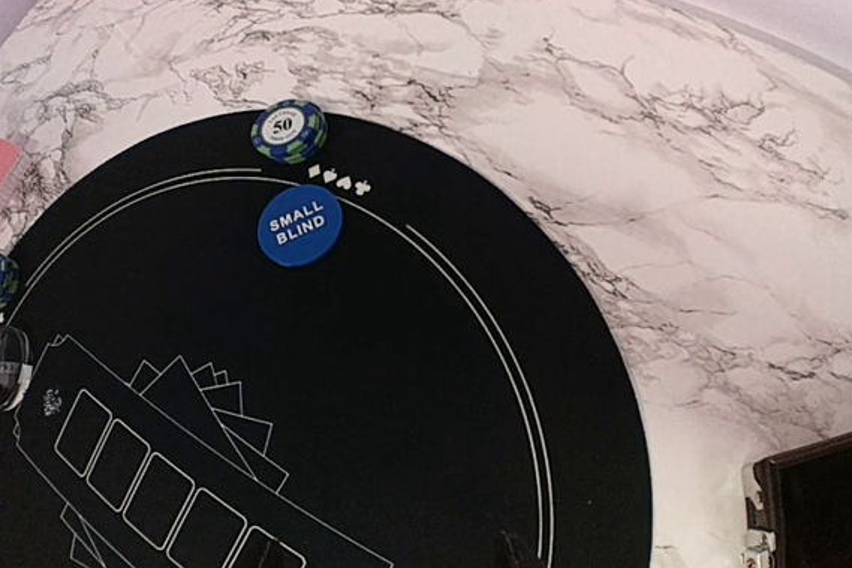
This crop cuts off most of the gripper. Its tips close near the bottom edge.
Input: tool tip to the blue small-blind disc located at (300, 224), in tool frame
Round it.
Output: left by 4cm, up by 1cm, forward by 20cm
